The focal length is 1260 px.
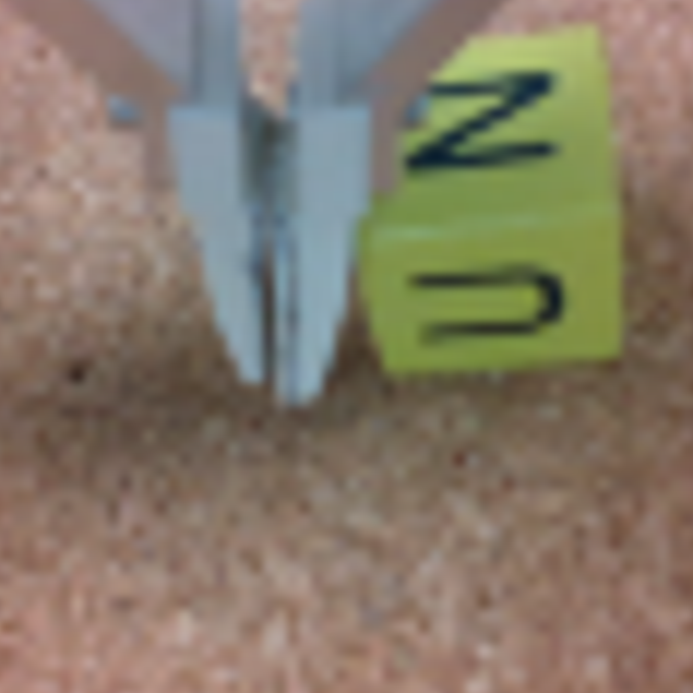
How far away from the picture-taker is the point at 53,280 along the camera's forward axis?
21.4cm

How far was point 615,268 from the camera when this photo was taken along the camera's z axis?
0.167 meters

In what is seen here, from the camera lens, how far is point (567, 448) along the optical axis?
17.8 centimetres

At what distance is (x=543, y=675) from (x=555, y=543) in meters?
0.018

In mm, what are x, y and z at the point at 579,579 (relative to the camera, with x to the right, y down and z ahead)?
(30, 31, 167)

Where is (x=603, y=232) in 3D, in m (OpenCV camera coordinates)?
(0.033, -0.015, 0.161)

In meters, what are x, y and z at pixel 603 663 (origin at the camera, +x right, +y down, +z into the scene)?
(0.032, 0.040, 0.161)

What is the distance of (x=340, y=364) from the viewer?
0.633 ft

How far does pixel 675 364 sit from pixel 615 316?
14mm

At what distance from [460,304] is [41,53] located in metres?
0.118

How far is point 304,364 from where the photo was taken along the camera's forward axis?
0.771 feet

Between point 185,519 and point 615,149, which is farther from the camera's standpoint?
point 615,149

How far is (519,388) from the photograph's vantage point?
185mm

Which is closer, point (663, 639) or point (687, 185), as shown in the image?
point (663, 639)

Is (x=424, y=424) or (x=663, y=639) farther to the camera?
(x=424, y=424)

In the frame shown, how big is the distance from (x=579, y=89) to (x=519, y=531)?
0.197 ft

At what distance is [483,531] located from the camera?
0.173 m

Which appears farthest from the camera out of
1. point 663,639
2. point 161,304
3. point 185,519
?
point 161,304

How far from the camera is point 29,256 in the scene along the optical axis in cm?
21.8

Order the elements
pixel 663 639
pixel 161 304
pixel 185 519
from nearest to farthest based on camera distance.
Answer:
pixel 663 639 → pixel 185 519 → pixel 161 304

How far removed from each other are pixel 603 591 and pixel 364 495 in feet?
0.116

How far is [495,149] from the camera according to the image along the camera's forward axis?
6.53 inches

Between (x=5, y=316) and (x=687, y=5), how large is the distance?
0.129 m
